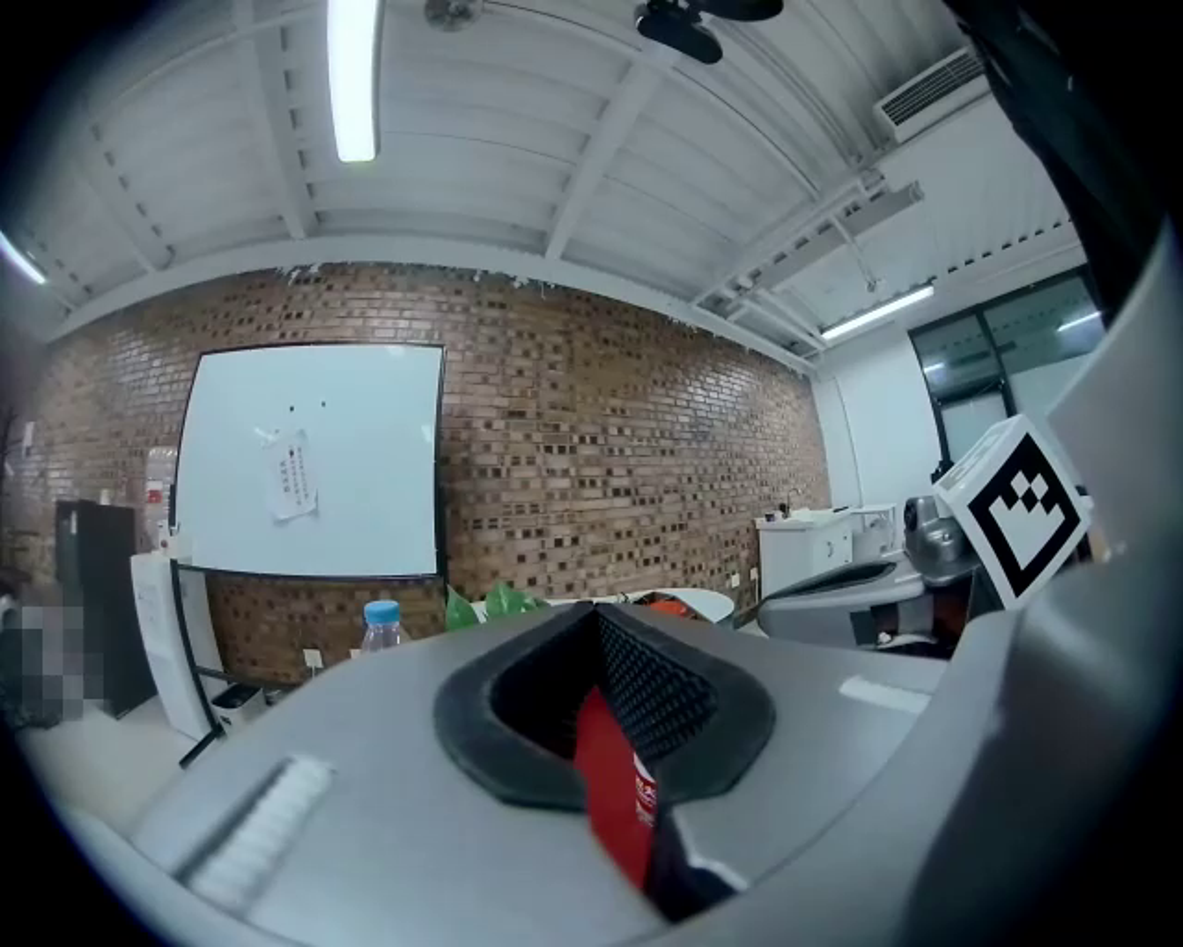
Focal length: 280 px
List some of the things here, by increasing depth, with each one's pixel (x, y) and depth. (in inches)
clear bottle blue cap: [387, 611], 7.9 in
green plastic bag: [459, 613], 12.6 in
white cabinet: [792, 550], 73.3 in

